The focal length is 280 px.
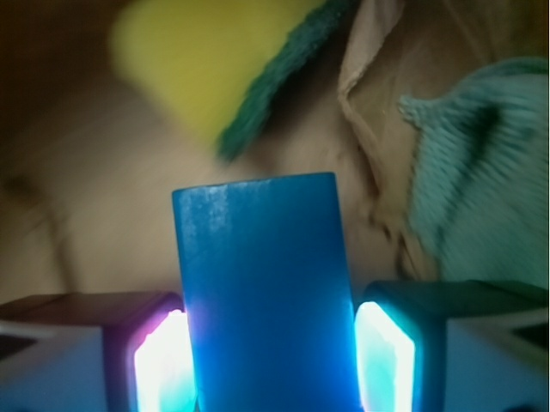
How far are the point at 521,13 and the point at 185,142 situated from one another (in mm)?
111

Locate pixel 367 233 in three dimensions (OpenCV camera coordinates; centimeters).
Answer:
(3.5, 0.8, 9.2)

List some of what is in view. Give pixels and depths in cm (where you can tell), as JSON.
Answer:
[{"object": "yellow sponge", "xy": [206, 61]}, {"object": "pale teal cloth", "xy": [481, 172], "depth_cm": 7.0}, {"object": "blue block", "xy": [262, 283], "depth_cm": 6.6}]

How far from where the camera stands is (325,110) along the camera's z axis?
3.51 inches

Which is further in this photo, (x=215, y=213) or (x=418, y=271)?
(x=418, y=271)

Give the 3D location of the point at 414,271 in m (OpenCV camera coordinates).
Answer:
(0.049, 0.020, 0.088)

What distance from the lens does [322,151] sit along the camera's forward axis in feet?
0.297

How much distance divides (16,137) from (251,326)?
10.5cm

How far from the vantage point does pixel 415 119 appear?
7.9cm

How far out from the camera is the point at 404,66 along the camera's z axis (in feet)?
0.266

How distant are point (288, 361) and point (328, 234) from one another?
32 millimetres

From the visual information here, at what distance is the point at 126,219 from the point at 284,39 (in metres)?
0.076

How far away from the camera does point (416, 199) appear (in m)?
0.081

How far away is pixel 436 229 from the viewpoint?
8.0 cm

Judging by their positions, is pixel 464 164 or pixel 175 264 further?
pixel 175 264

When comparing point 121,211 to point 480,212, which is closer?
point 480,212

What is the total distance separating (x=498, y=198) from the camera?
0.229ft

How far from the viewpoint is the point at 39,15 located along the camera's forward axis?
0.076m
